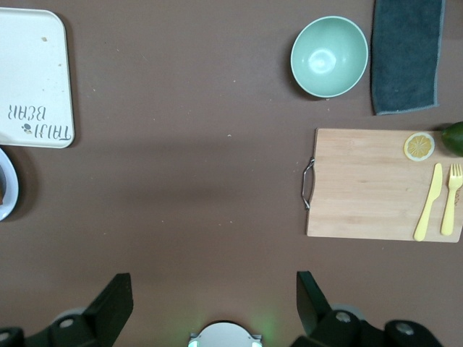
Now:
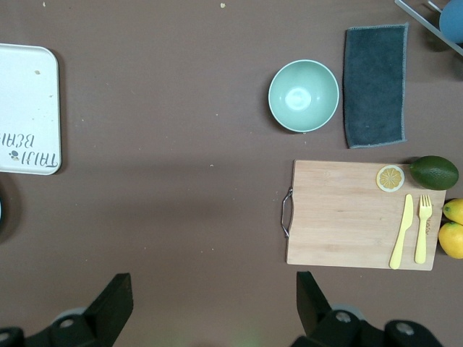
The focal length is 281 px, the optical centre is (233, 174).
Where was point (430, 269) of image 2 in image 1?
[457, 241]
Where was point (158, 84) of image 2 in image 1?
[171, 48]
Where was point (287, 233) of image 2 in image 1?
[308, 205]
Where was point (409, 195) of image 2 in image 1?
[439, 164]
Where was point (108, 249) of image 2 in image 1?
[125, 223]
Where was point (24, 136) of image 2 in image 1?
[36, 108]
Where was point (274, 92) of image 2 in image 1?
[296, 54]
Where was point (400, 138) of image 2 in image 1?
[432, 103]
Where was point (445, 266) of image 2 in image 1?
out of view
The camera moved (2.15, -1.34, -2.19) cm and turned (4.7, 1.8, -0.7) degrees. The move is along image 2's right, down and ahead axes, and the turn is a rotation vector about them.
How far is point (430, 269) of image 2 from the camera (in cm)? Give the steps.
Same point in image 1: (457, 241)
Lens distortion: small
Corrected for the turn = (457, 241) rotated by (-4.7, -1.8, 0.7) degrees = (447, 267)
Shift in x = 447 − 430 = 17 px
Pixels from centre = 447 − 233 = 214 px
Depth = (focal length × move right − pixels from centre × move ahead) ÷ shift = (281 × 2.15 − 214 × (-2.19)) ÷ 17 = (604.15 − (-468.66)) ÷ 17 = 1072.81 ÷ 17 = 63.1 cm
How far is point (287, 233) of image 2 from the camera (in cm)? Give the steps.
Same point in image 1: (308, 205)
Lens distortion: small
Corrected for the turn = (308, 205) rotated by (-4.7, -1.8, 0.7) degrees = (299, 229)
Shift in x = 299 − 287 = 12 px
Pixels from centre = 299 − 233 = 66 px
Depth = (focal length × move right − pixels from centre × move ahead) ÷ shift = (281 × 2.15 − 66 × (-2.19)) ÷ 12 = (604.15 − (-144.54)) ÷ 12 = 748.69 ÷ 12 = 62.4 cm
